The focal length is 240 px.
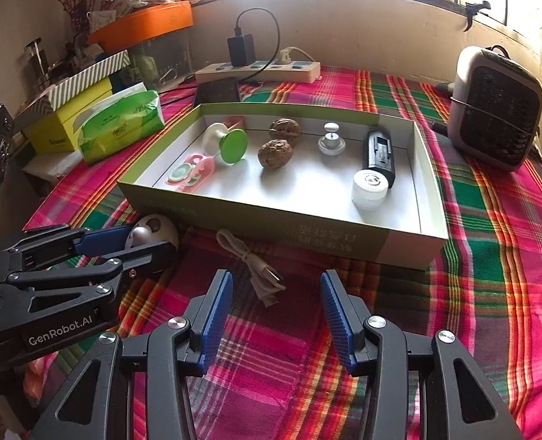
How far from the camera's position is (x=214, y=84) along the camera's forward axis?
38.4cm

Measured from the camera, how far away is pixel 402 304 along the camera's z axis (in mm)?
125

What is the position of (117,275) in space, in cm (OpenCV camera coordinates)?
(-7.9, 2.9, 10.5)

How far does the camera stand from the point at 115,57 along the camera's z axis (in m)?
0.332

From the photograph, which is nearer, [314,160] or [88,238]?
[88,238]

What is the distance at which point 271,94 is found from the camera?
337 mm

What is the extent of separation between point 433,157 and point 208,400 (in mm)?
288

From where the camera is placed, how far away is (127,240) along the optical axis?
158mm

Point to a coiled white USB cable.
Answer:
(250, 266)

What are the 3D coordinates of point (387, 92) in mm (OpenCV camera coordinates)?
(199, -217, 340)

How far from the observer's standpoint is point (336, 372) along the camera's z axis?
107 millimetres

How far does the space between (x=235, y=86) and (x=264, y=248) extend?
32.0cm

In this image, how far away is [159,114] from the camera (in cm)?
29.3

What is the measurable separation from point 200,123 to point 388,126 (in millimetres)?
211

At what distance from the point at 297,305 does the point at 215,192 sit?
0.117 metres

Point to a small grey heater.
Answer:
(495, 108)

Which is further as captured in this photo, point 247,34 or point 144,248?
point 247,34

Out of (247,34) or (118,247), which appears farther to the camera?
(247,34)

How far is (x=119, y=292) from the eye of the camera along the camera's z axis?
99mm
